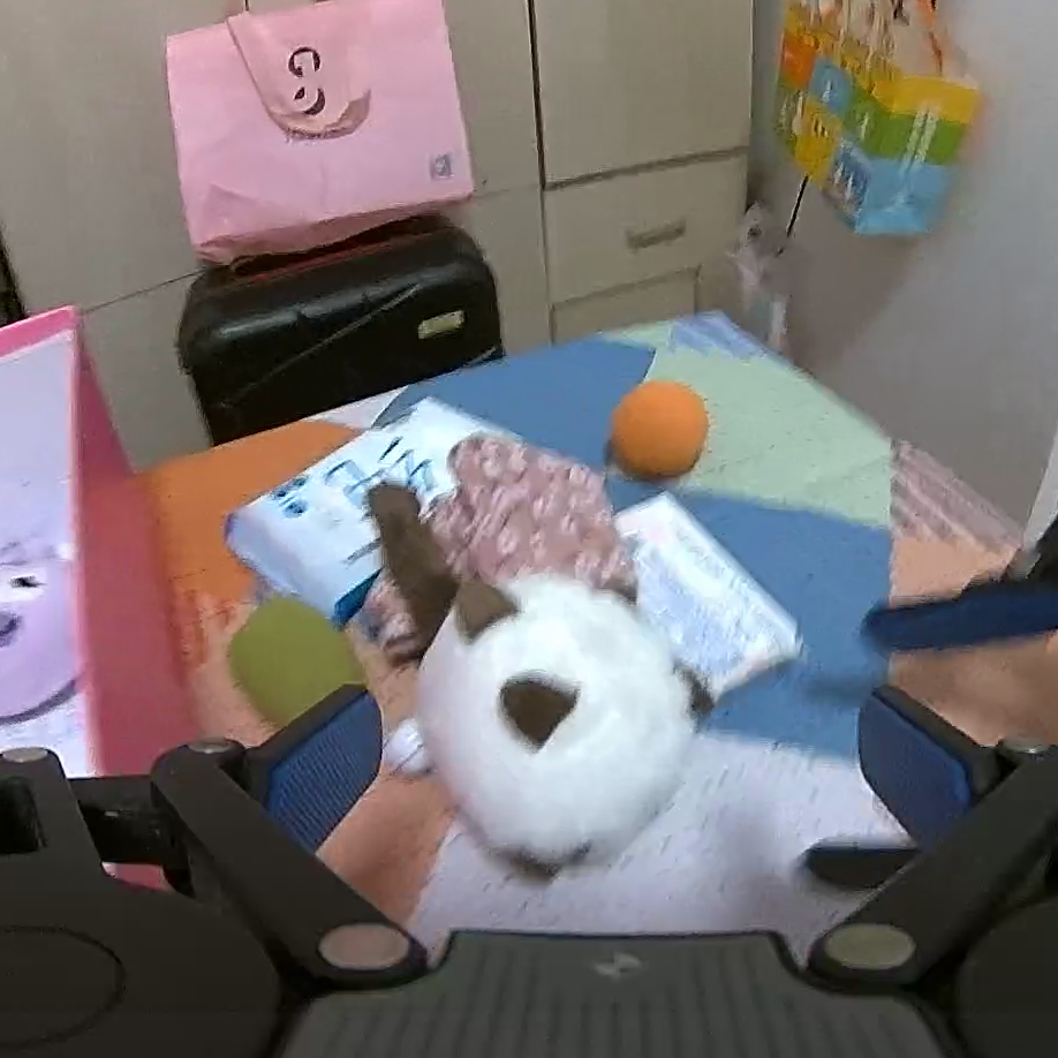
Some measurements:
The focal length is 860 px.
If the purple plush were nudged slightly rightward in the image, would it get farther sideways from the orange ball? no
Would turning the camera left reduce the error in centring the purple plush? yes
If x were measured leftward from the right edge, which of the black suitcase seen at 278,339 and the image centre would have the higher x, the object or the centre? the object
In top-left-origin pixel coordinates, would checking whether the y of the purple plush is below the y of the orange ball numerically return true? no
